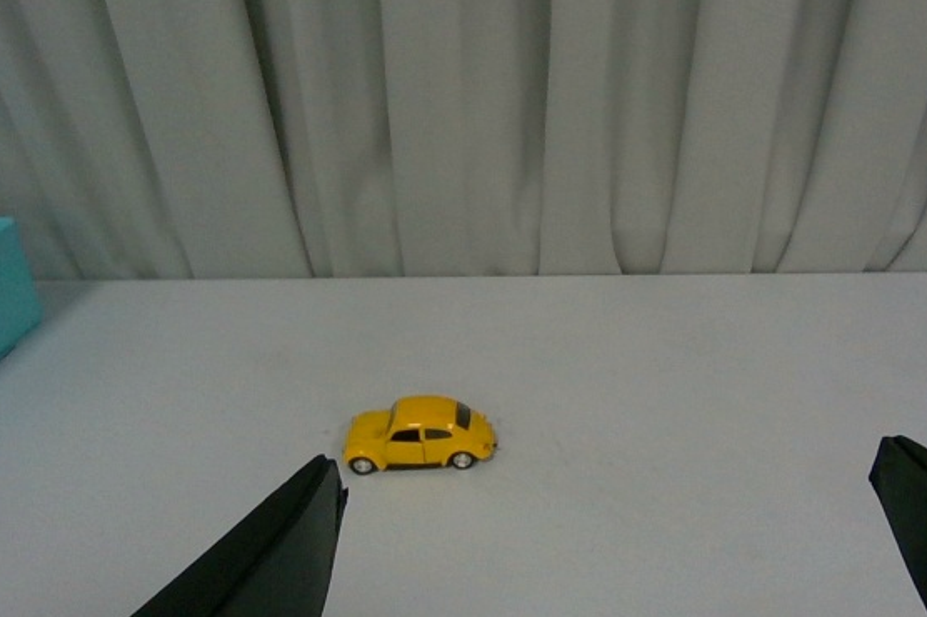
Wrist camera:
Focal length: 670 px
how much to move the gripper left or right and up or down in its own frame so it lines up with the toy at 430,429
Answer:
0.071 meters to the left, then 0.214 meters down
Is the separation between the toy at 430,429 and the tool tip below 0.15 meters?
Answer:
no
